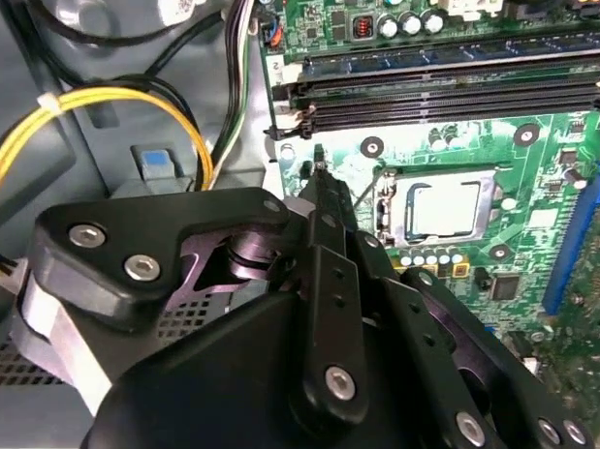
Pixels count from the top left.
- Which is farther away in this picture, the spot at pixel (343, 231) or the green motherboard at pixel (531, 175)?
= green motherboard at pixel (531, 175)
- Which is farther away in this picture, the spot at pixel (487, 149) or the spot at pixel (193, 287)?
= spot at pixel (487, 149)
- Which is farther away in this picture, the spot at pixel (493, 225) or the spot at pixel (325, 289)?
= spot at pixel (493, 225)
